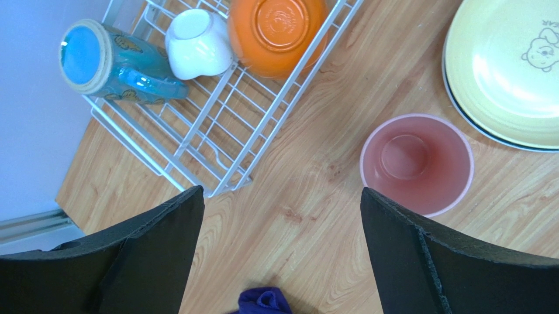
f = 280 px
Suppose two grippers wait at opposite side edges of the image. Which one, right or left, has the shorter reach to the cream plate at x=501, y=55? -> Right
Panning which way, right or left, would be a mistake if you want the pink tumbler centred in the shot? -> Left
